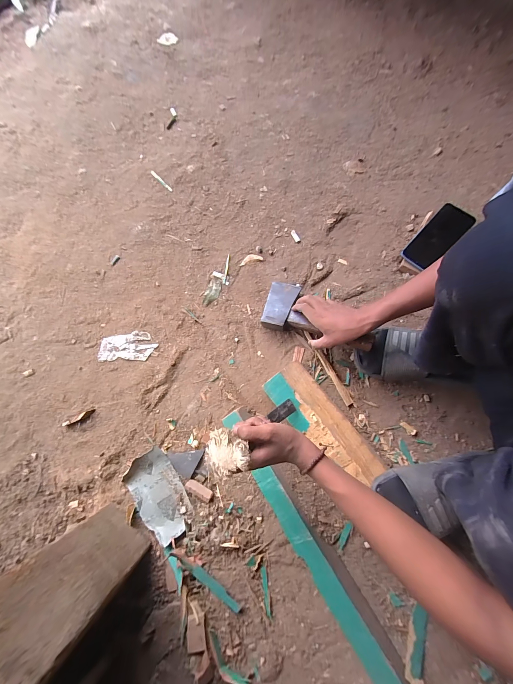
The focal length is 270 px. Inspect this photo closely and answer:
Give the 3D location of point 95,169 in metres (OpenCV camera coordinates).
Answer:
(-0.421, -0.450, 0.707)

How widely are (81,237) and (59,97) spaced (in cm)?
45.1

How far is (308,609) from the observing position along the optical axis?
0.492 m

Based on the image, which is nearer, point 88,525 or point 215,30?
point 88,525

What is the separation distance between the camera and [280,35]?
2.537 ft

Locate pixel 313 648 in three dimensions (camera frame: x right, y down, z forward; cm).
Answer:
(10.1, 54.4, 48.1)

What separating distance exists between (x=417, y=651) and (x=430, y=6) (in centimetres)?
158.8

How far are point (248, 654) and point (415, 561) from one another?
413mm

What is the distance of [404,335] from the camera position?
0.542 m

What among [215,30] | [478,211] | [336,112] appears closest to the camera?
[478,211]

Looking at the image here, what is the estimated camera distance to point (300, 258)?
641mm

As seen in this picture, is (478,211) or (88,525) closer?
(88,525)

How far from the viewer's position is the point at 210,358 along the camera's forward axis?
601 millimetres

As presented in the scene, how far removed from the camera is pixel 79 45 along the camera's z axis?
2.585 ft

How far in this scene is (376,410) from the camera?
55.7cm

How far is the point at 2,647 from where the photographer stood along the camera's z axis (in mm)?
257

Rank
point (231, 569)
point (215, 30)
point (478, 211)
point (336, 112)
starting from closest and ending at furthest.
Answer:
point (231, 569) < point (478, 211) < point (336, 112) < point (215, 30)

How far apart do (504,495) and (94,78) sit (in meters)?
1.204

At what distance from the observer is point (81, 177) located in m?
0.703

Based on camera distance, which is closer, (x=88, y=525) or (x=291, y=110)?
(x=88, y=525)

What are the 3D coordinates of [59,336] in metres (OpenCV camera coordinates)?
(-0.451, -0.012, 0.621)

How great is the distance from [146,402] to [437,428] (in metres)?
0.609

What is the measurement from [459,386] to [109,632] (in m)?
0.785
